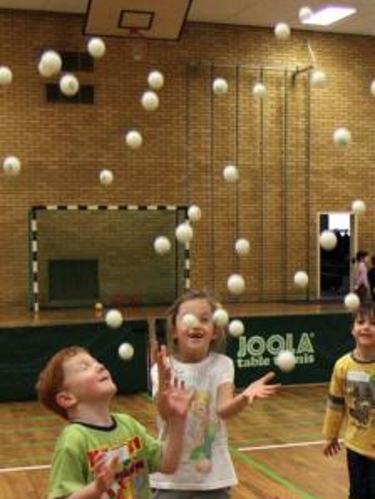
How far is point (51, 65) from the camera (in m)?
3.23
